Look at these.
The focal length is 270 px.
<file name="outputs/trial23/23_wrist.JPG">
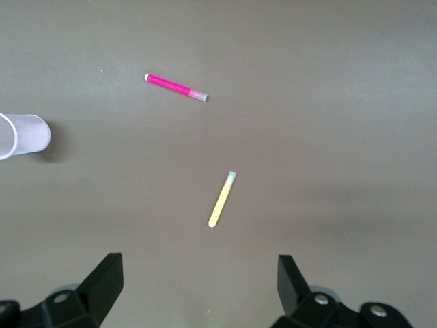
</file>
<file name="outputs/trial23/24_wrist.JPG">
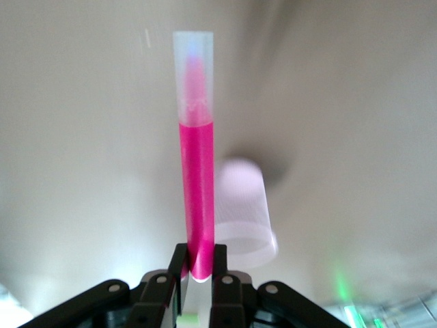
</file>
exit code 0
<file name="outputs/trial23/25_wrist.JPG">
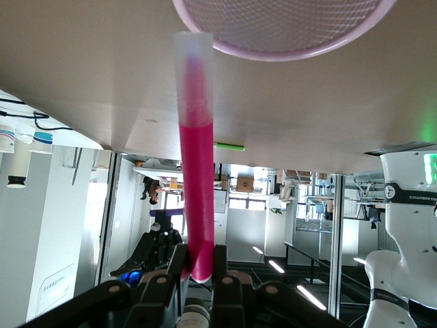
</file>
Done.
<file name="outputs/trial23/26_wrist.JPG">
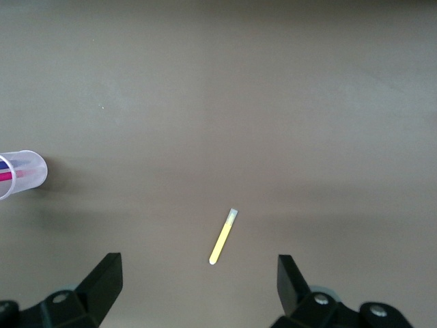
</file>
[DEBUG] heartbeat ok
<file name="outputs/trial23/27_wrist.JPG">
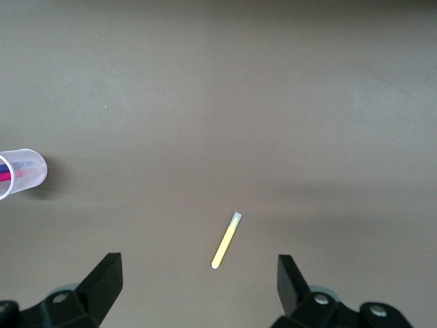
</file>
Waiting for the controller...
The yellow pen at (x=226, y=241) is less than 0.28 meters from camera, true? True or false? False
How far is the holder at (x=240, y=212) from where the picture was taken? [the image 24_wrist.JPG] 0.289 meters
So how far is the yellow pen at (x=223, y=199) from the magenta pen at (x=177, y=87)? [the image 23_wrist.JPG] 0.254 meters
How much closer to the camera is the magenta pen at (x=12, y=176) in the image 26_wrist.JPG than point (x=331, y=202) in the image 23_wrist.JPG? 0.099 meters
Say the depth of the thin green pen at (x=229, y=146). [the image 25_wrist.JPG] 0.853 meters
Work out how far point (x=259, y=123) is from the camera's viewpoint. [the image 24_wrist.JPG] 0.286 meters
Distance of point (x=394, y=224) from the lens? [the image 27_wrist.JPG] 0.560 meters
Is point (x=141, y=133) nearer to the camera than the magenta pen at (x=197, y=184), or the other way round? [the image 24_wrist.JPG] The magenta pen at (x=197, y=184)
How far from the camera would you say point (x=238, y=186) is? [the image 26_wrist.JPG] 0.564 meters
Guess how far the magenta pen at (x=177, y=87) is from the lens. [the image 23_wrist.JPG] 0.545 meters
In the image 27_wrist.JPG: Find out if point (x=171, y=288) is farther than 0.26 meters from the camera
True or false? True
